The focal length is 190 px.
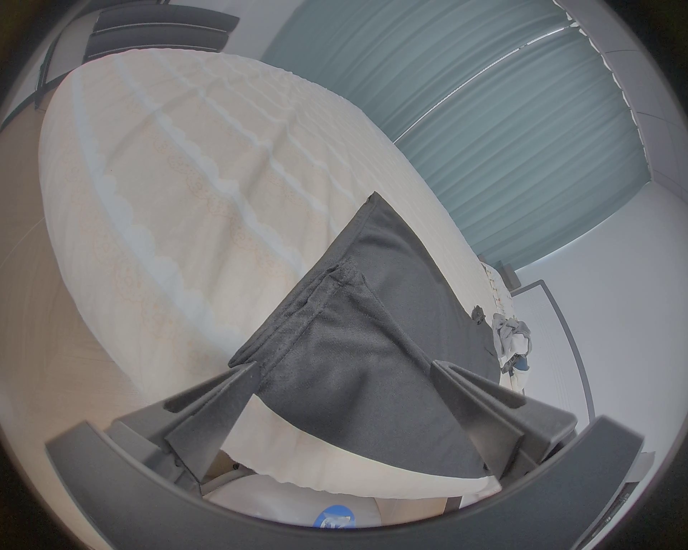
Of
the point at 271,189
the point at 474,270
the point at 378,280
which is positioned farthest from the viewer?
the point at 474,270

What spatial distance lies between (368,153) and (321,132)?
0.589 feet

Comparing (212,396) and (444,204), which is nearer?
(212,396)

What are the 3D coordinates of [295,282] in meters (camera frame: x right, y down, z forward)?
(-0.036, 0.006, 0.137)

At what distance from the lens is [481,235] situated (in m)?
1.534

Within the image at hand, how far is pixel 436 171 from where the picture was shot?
1.362 metres

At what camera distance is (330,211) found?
0.207 m

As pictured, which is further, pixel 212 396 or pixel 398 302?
pixel 398 302

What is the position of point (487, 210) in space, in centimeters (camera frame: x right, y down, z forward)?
(130.2, -59.3, 137.5)

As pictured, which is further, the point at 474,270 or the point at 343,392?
the point at 474,270

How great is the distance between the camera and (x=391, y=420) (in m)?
0.134

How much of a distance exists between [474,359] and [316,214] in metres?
0.402

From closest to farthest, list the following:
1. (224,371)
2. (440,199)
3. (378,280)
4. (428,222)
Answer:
(224,371) < (378,280) < (428,222) < (440,199)

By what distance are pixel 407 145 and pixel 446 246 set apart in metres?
1.299

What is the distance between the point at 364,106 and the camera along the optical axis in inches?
48.14

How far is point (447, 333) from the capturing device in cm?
26.6

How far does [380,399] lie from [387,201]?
33.1 centimetres

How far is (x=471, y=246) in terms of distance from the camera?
1.645 meters

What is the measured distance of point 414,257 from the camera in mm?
293

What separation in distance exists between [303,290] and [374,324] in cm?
7.4

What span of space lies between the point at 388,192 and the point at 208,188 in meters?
0.351

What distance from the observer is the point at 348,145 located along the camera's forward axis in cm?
36.4

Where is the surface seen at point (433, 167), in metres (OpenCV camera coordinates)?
(0.763, -0.919, 1.359)
